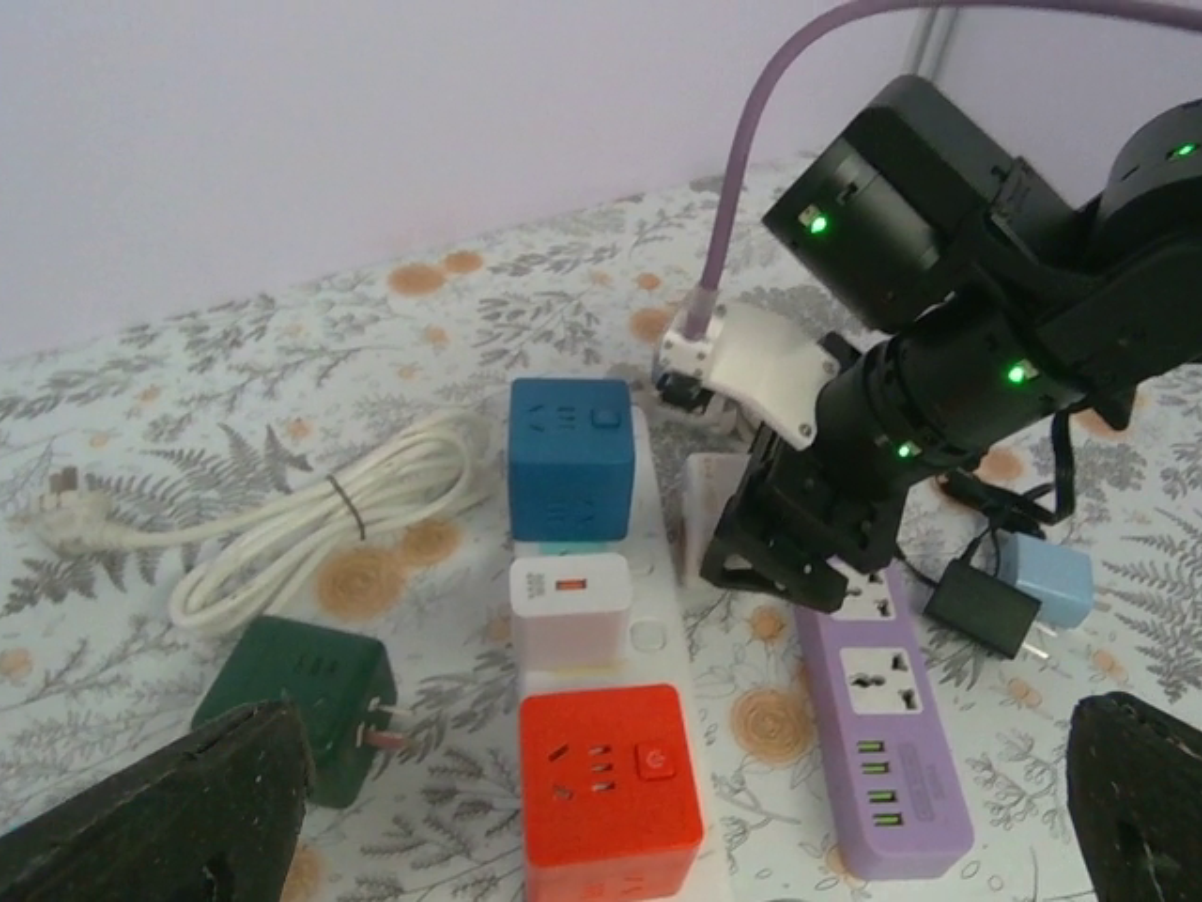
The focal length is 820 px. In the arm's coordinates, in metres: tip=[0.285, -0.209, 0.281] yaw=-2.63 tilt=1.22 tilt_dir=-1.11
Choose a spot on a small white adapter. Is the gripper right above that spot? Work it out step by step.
Small white adapter: at (571, 596)
Going straight down, the gripper lands: below the image
Offset right in the image ≈ -0.020 m
Offset up in the image ≈ 0.151 m
Image right, in the arm's axes = (cos(yaw), sin(yaw)) = (cos(-2.63), sin(-2.63)) = (-0.872, -0.490)
Image up, in the arm's axes = (-sin(yaw), cos(yaw)) = (0.490, -0.872)
Move = offset right × image right + offset up × image up = -0.020 × (-0.872, -0.490) + 0.151 × (0.490, -0.872) = (0.091, -0.122) m
Goal = tip + move = (0.285, -0.209) + (0.091, -0.122) = (0.376, -0.331) m
Distance to move = √(0.091² + (-0.122)²) = 0.152 m
Lined up (within 0.02 m)? 0.152 ≥ 0.02, so no
